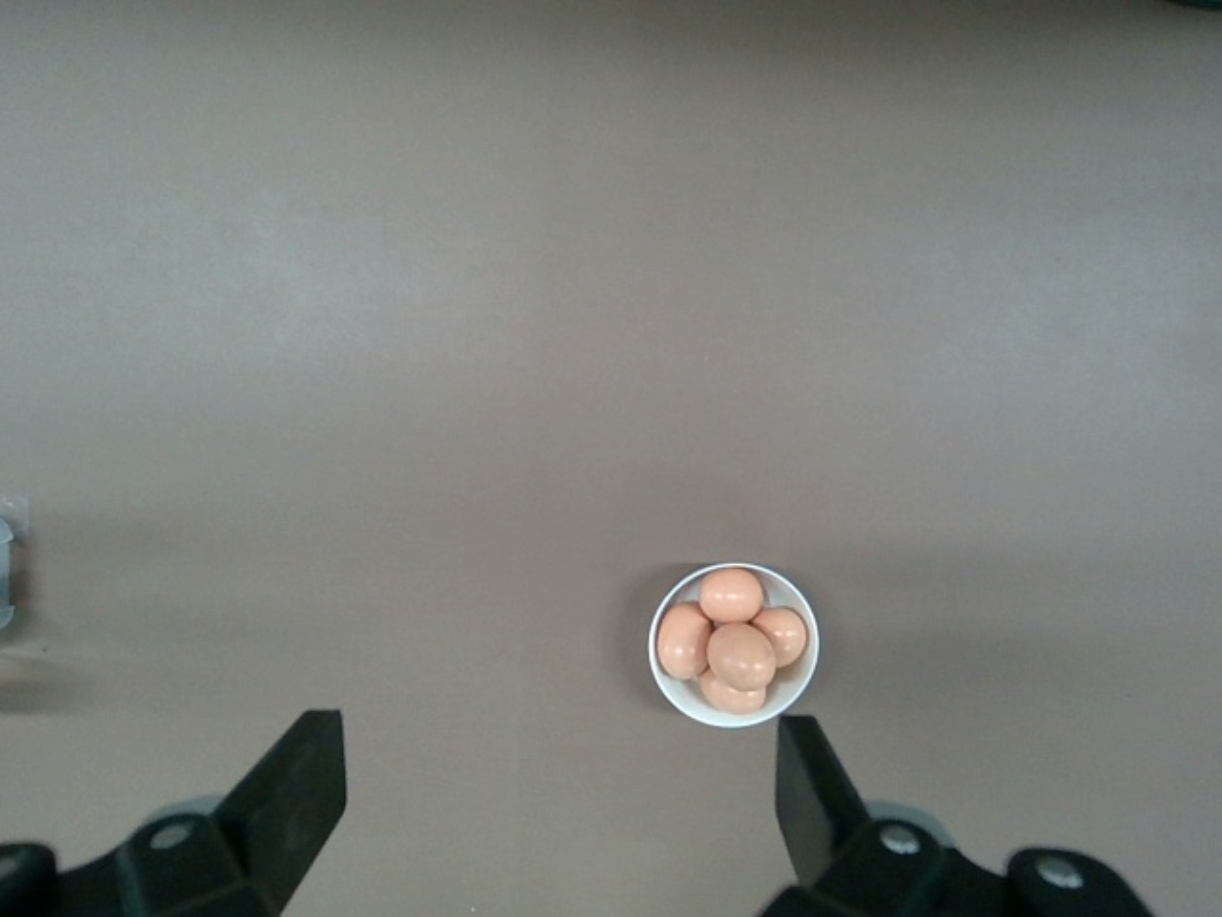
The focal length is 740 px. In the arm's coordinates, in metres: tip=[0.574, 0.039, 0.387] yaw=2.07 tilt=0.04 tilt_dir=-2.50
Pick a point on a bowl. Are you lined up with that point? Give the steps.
Bowl: at (673, 692)
Where the gripper would land: (599, 502)
Error right in the image ≈ 0.050 m
Error up in the image ≈ -0.131 m
Image right, in the arm's axes = (cos(yaw), sin(yaw)) = (cos(2.07), sin(2.07)) = (-0.479, 0.878)
Image up, in the arm's axes = (-sin(yaw), cos(yaw)) = (-0.878, -0.479)
Move = error right * image right + error up * image up = 0.050 * (-0.479, 0.878) + (-0.131) * (-0.878, -0.479) = (0.091, 0.107) m
Goal = tip + move = (0.574, 0.039) + (0.091, 0.107) = (0.665, 0.146) m
Distance to move = sqrt(0.091^2 + 0.107^2) = 0.140 m
Lined up (within 0.02 m)? 0.140 >= 0.02, so no
